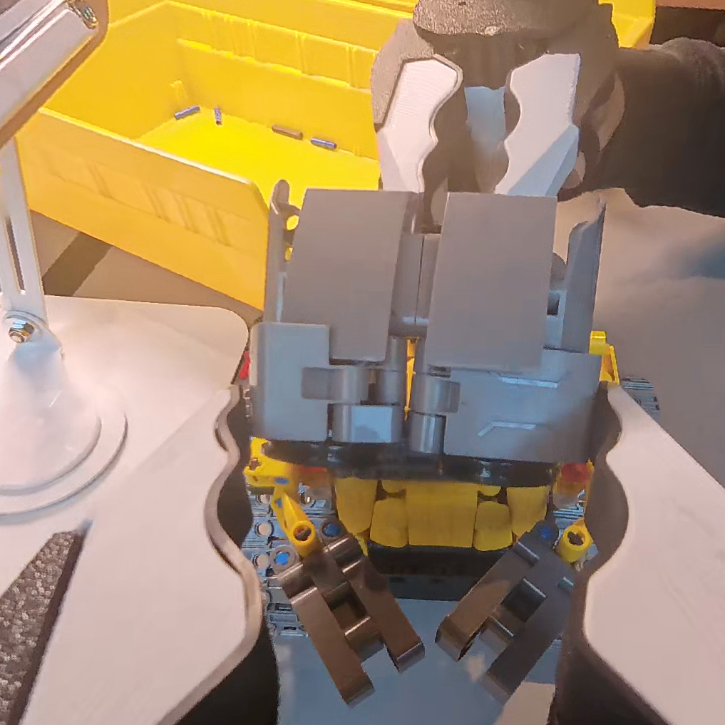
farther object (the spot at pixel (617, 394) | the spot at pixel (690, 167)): the spot at pixel (690, 167)
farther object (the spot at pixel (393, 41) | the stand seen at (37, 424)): the stand seen at (37, 424)
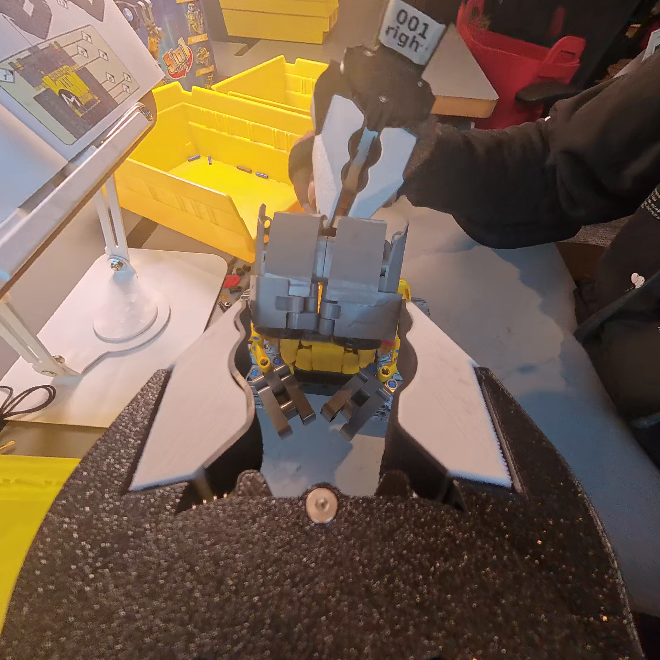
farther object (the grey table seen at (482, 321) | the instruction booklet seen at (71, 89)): the grey table
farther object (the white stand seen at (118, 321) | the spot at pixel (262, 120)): the spot at pixel (262, 120)
